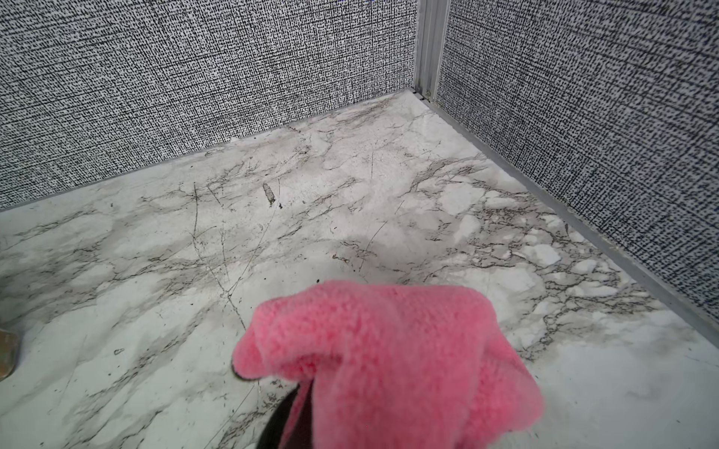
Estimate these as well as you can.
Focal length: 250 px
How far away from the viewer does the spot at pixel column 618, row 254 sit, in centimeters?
The spot at pixel column 618, row 254 sits about 28.6 cm away.
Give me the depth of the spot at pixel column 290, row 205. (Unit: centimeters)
Maybe 32.3 cm.
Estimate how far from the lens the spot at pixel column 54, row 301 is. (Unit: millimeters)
The spot at pixel column 54, row 301 sits about 269 mm away.
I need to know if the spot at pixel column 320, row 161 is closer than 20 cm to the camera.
no
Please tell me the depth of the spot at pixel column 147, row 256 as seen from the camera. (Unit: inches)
It's about 11.6 in away.
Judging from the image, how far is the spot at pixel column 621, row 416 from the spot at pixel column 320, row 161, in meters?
About 0.366 m apart.
